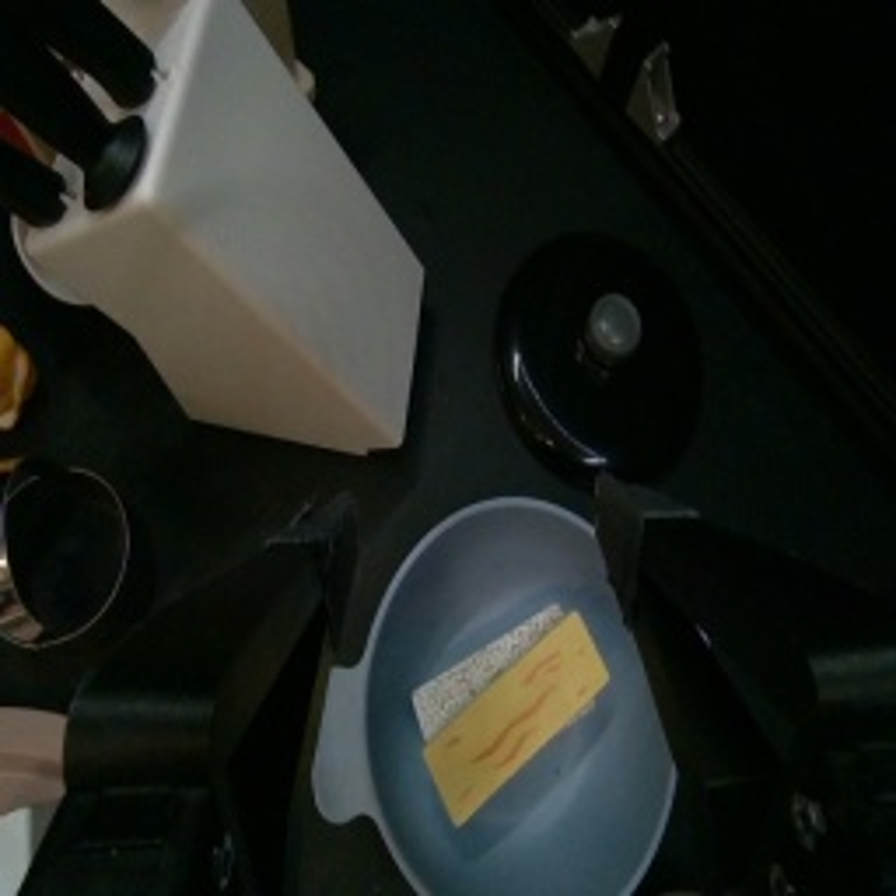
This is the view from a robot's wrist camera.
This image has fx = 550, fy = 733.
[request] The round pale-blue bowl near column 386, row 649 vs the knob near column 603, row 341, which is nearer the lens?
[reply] the round pale-blue bowl
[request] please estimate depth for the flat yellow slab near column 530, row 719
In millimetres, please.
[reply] about 216mm
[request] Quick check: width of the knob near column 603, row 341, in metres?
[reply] about 0.026m
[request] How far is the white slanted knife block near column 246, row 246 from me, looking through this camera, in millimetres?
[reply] about 182mm
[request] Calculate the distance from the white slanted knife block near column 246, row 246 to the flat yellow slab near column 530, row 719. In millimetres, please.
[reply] about 168mm
